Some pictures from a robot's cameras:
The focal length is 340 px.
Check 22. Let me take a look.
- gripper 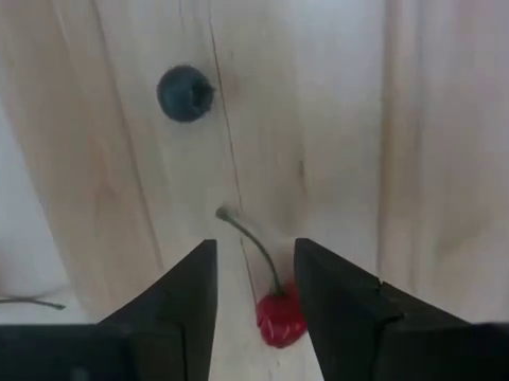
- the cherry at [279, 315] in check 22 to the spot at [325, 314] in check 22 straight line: 3.7 cm
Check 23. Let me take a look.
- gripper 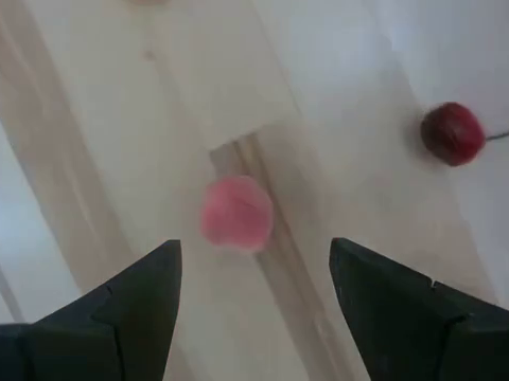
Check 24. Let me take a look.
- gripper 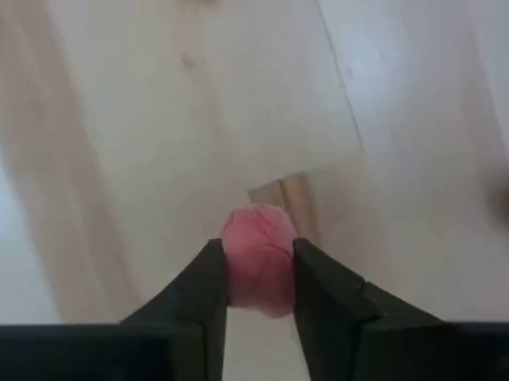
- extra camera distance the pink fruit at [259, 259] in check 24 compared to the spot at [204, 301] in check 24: 2.8 cm
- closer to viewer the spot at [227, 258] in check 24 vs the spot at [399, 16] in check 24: the spot at [227, 258] in check 24
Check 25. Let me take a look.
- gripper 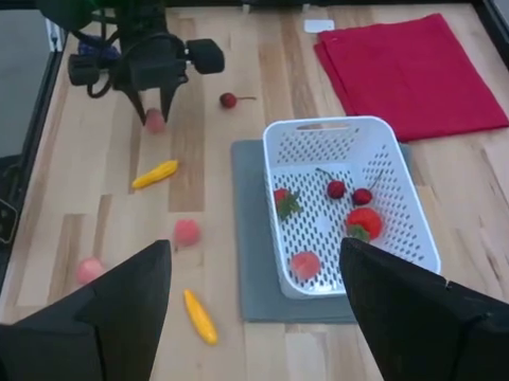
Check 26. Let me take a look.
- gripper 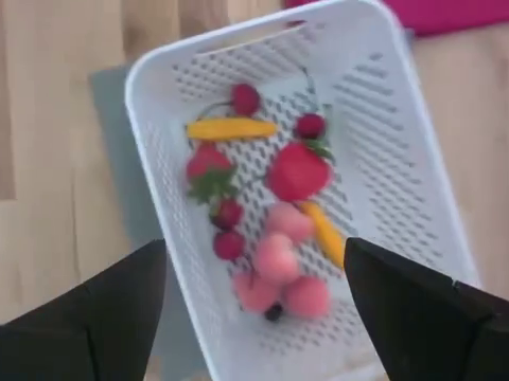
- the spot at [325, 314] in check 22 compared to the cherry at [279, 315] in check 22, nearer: the spot at [325, 314] in check 22
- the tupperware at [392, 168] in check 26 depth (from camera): 22.5 cm
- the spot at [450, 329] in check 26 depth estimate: 6.7 cm
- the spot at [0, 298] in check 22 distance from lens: 12.0 cm
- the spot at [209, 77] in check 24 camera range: 12.4 cm
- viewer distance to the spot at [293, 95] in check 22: 10.3 cm
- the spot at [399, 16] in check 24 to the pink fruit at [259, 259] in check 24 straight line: 9.4 cm
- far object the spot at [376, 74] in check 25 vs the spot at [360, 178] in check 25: the spot at [376, 74] in check 25
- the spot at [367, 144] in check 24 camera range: 12.4 cm
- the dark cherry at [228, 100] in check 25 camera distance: 50.0 cm
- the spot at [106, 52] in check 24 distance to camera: 12.4 cm
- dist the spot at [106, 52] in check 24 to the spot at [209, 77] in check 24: 4.0 cm
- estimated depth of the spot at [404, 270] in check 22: 13.0 cm
